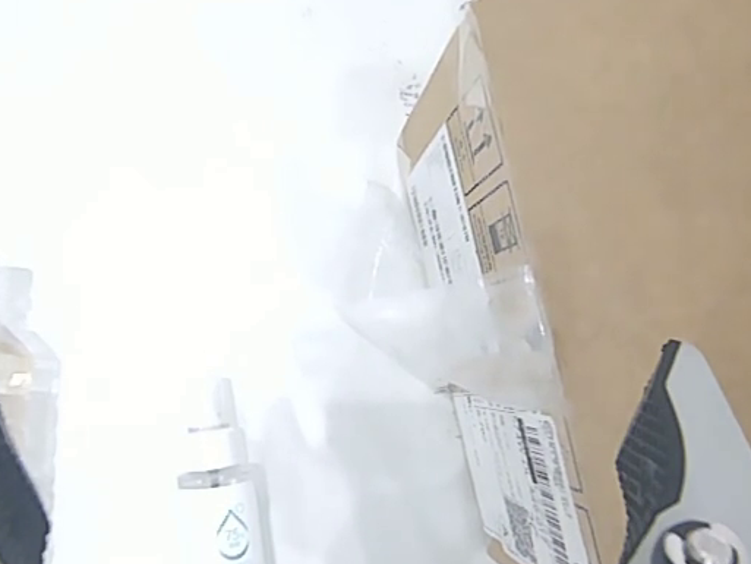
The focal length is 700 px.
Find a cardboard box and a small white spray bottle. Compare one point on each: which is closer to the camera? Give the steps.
Cardboard box: pixel (699, 100), depth: about 17.7 cm
Small white spray bottle: pixel (223, 531), depth: about 33.6 cm
Depths: 17.7 < 33.6
Closer to the camera: cardboard box
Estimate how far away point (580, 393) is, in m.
0.238
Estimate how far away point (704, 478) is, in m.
0.095
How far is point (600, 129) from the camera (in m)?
0.210
